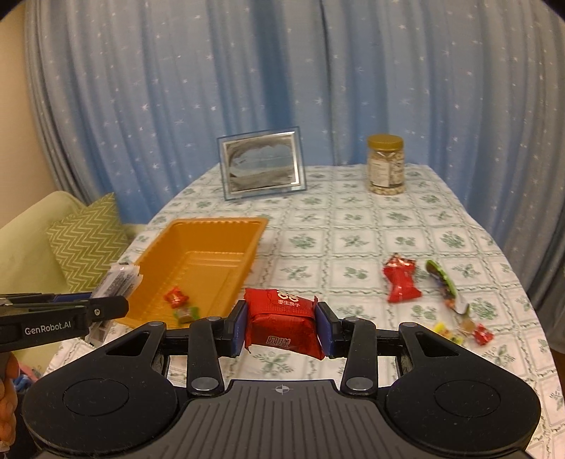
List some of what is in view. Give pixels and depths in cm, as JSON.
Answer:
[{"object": "red packet", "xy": [401, 282], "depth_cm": 35.3}, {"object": "green wrapper", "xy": [443, 282], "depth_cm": 33.7}, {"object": "red wrapped snack", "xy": [283, 318], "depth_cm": 12.6}, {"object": "orange tray", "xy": [198, 226], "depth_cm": 51.1}, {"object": "red candy", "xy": [176, 296], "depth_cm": 40.3}]

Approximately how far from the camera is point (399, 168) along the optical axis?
58.9 cm

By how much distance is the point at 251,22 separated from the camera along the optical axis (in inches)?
25.32

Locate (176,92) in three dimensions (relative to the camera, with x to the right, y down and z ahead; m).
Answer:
(-0.394, -0.573, 0.819)

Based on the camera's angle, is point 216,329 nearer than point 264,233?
Yes

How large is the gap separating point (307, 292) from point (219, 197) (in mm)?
451

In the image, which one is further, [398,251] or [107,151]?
[107,151]

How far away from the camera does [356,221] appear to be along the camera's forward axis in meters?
0.54

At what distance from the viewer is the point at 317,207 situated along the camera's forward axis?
61.9cm

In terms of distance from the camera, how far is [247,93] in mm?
802

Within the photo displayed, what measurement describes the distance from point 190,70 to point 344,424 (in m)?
1.04

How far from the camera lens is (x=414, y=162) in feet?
2.62

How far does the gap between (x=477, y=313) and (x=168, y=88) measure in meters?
1.12

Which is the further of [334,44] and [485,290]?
[334,44]

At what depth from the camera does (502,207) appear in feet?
2.67

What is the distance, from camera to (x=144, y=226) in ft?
3.57

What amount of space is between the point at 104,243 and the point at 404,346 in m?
1.14

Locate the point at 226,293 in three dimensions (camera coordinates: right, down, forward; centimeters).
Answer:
(-7.0, 6.3, 33.2)
